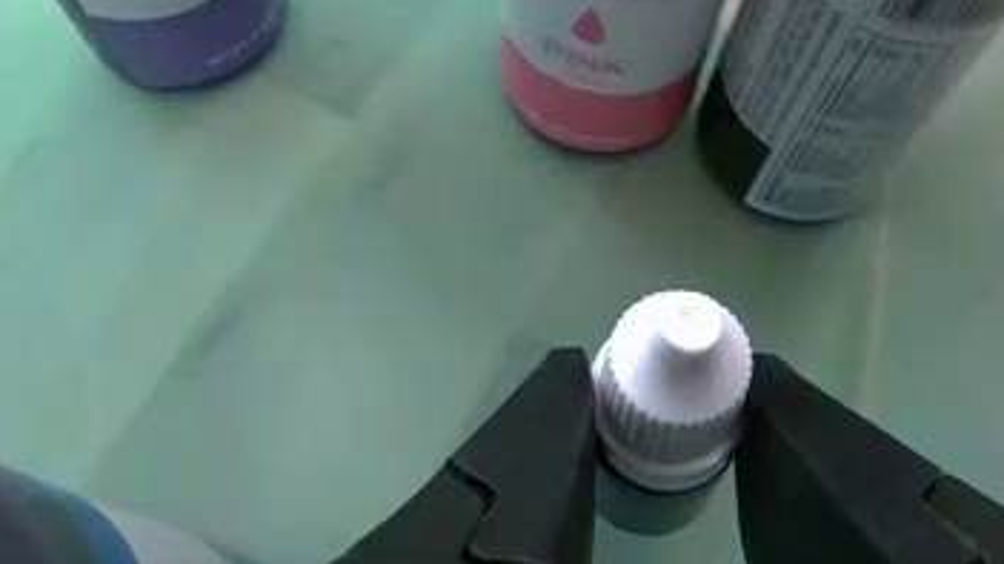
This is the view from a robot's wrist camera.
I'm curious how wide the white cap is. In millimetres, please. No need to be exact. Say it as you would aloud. Fifteen millimetres
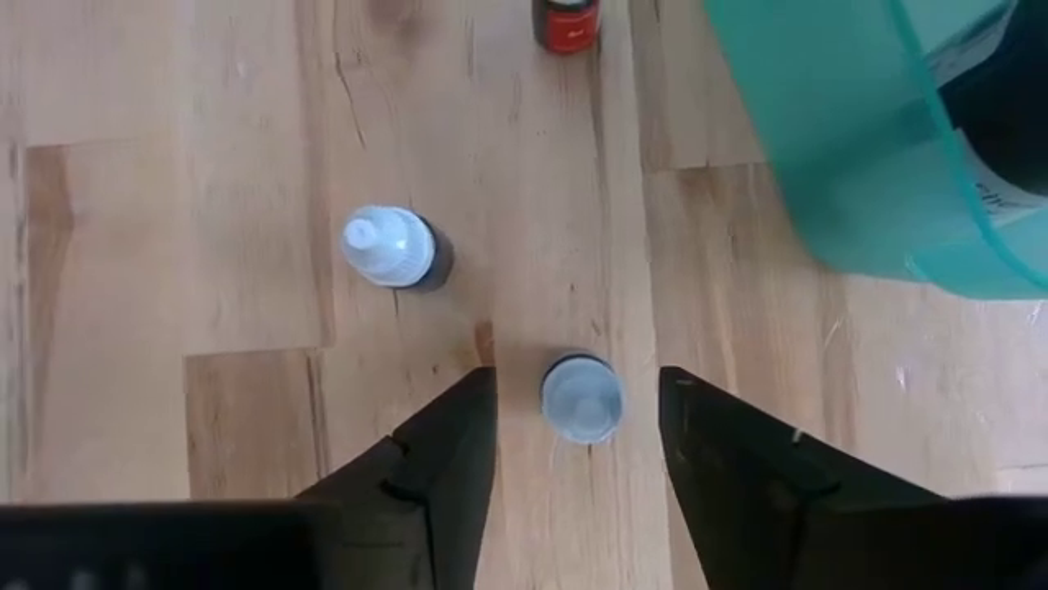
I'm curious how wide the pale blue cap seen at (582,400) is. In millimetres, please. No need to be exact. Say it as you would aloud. Seventeen millimetres
